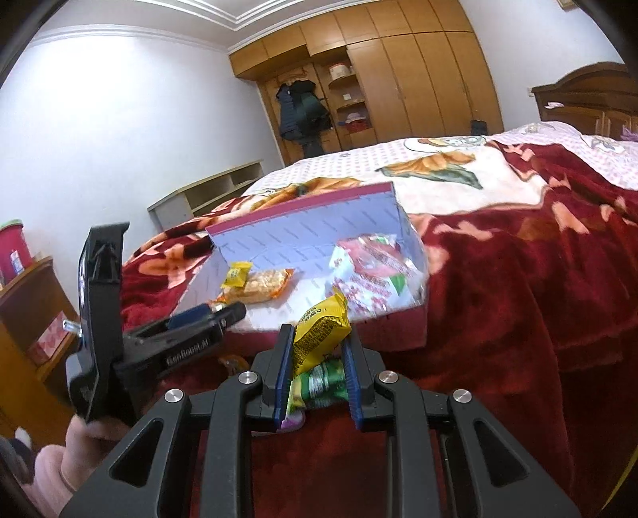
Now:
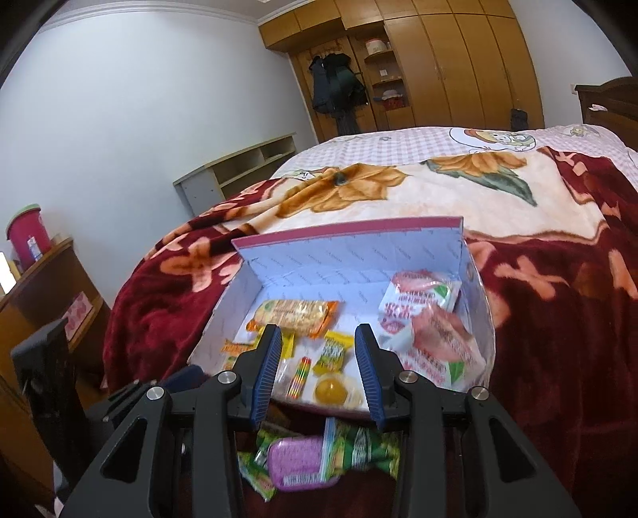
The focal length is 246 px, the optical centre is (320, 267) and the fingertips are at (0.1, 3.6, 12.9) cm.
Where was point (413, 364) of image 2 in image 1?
[359, 288]
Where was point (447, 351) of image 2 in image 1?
[385, 269]
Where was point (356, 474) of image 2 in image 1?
[319, 410]
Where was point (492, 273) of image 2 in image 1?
[431, 233]
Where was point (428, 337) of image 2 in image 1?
[365, 262]
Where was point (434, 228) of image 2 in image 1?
[371, 194]
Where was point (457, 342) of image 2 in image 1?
[393, 260]
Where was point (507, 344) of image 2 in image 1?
[449, 278]
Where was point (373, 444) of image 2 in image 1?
[329, 371]
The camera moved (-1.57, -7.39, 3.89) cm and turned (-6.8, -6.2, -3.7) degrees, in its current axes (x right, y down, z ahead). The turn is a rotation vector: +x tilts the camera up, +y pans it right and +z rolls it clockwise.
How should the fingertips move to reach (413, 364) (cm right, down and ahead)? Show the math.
In image 1: (359, 288)
Lens distortion: too large to triangulate
Estimated depth ~ 16.4 cm
Right of the camera ~ 7.0 cm
Down from the camera ~ 7.3 cm
From the fingertips = (right, down, depth) - fingertips = (7.0, 7.3, 16.4) - (0.1, 3.6, 12.9) = (6.9, 3.7, 3.5) cm
Would the fingertips close on that exact spot? no
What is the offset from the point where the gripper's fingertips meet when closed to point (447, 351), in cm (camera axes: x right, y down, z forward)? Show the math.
In image 1: (385, 269)
Lens distortion: too large to triangulate
Estimated depth ~ 15.6 cm
Right of the camera ~ 9.4 cm
Down from the camera ~ 6.2 cm
From the fingertips = (right, down, depth) - fingertips = (9.4, 6.2, 15.6) - (0.1, 3.6, 12.9) = (9.3, 2.6, 2.7) cm
Would the fingertips close on that exact spot? no
